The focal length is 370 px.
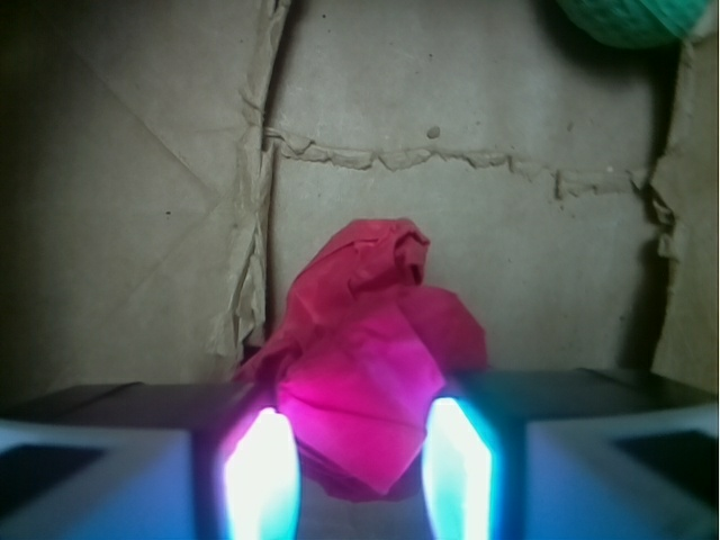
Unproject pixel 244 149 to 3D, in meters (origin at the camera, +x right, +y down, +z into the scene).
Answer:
(-0.024, -0.031, 0.090)

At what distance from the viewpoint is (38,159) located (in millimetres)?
93

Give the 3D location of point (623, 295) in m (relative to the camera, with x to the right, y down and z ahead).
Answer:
(0.078, 0.006, 0.099)

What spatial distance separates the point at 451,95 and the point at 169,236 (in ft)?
0.266

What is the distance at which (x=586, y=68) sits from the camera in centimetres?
9.1

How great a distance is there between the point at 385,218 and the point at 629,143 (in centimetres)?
6.9

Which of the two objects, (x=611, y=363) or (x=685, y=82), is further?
(x=611, y=363)

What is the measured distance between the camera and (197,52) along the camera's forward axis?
0.088 metres

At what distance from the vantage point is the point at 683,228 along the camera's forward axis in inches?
3.40

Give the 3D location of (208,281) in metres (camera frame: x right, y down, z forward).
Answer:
(-0.034, 0.002, 0.095)

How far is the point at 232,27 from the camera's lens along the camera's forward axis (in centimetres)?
8.7

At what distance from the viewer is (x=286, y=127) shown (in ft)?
0.303

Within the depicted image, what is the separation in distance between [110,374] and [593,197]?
0.457 ft

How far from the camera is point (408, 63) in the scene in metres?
0.092

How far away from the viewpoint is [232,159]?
91 mm

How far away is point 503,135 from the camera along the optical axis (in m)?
0.094

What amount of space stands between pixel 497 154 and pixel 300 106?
0.169 ft
